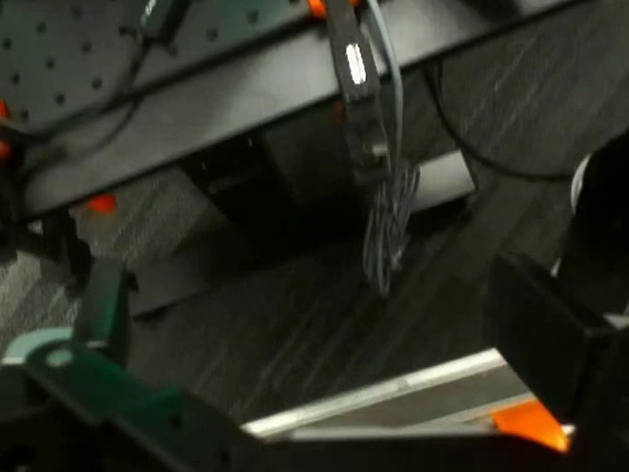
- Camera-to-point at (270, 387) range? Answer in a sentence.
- Its depth is about 12.3 cm.
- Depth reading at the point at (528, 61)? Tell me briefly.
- About 117.6 cm.
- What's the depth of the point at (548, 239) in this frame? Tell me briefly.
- Depth: 109.7 cm.
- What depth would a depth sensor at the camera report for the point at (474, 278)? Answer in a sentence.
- I'd estimate 109.5 cm.
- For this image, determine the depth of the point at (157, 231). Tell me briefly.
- About 116.1 cm from the camera.
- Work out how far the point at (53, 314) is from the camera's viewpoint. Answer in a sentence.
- It's 112.6 cm away.
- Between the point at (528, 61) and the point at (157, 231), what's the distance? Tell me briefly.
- approx 70.0 cm
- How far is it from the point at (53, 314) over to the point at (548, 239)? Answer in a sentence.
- That's roughly 84.7 cm.
